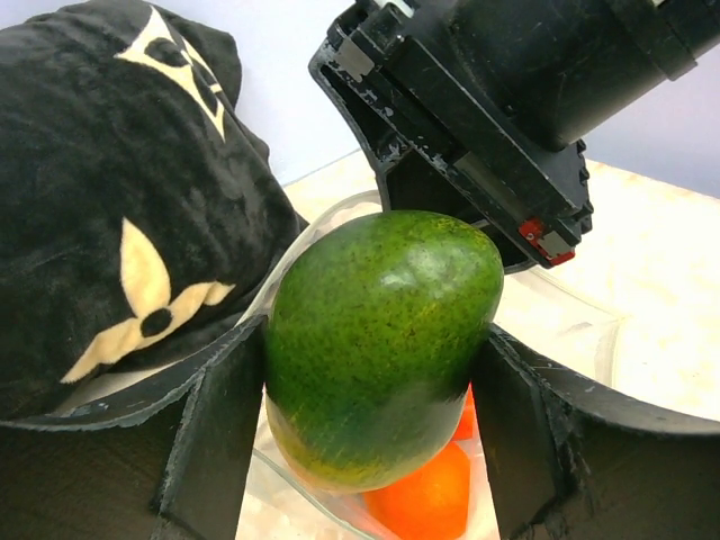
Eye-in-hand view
Exercise: find the lateral displacement from the fingertips to the food near (384, 309).
For the food near (384, 309): 0.4 cm right.
From the camera, how far is the food near (384, 309)?
It's about 10.5 cm away.
